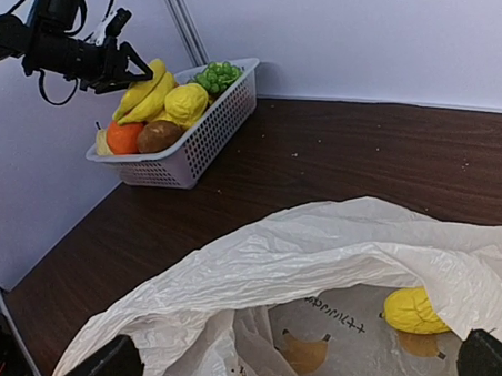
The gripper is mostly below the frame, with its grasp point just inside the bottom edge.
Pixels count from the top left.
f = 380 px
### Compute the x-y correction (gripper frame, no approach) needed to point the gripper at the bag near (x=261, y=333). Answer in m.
0.038m left, 0.231m down

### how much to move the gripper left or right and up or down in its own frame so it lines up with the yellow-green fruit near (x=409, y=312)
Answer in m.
0.100m right, 0.163m down

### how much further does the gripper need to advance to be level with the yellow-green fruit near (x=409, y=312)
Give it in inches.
6.6in

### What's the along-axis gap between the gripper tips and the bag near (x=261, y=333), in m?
0.203m

